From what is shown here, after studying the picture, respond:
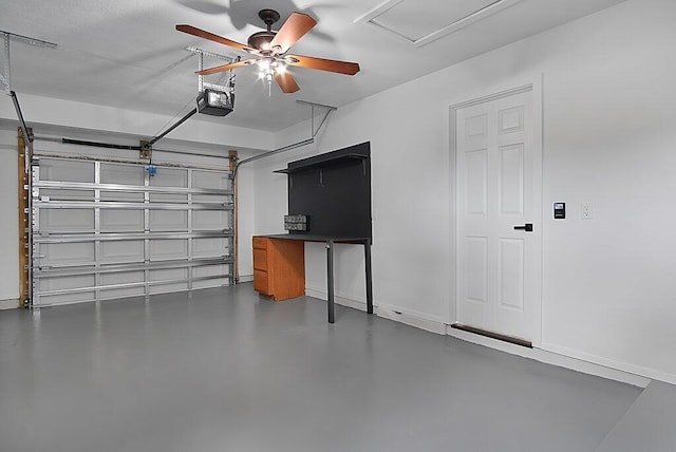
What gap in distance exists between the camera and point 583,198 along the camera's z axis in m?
2.86

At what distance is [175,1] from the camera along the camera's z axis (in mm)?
2607

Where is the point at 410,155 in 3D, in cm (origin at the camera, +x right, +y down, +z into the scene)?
(78, -75, 419)

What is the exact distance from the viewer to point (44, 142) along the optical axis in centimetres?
522

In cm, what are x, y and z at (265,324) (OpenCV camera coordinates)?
(-77, 106, 418)

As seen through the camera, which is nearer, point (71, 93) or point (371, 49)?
point (371, 49)

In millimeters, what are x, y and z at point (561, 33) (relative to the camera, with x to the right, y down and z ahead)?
(1698, -1465, 2967)

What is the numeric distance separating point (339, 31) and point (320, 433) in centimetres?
279

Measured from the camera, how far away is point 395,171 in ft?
14.3

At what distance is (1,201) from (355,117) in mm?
4620

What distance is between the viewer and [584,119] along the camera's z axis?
2.85 m

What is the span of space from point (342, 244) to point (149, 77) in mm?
2907

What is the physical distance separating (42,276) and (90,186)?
1312mm

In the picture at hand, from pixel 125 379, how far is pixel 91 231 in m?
3.43

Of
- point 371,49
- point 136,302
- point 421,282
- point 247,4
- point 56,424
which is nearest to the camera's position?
point 56,424

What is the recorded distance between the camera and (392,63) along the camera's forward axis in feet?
12.2

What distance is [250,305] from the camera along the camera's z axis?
16.8 feet

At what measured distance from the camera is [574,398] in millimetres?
2434

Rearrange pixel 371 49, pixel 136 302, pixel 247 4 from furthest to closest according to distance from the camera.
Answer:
pixel 136 302 > pixel 371 49 > pixel 247 4

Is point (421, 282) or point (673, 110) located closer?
point (673, 110)

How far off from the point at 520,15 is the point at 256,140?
443 centimetres

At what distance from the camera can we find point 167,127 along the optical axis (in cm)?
548

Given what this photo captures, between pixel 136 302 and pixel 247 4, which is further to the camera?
pixel 136 302
